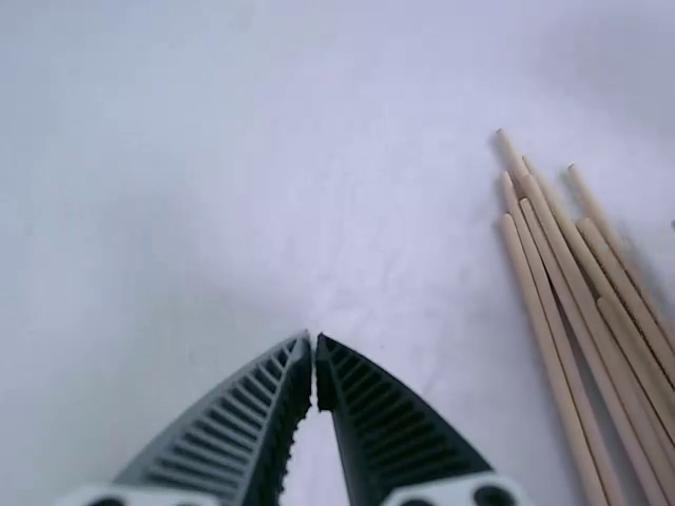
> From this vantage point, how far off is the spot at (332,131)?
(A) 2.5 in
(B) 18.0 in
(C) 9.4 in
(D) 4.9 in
C
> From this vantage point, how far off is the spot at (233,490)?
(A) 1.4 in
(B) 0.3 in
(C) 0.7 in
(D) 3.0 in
D
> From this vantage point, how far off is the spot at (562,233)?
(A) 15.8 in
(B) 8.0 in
B
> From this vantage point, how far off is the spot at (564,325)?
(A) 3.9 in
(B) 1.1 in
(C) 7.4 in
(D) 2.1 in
C
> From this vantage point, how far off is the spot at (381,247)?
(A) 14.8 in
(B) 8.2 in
B
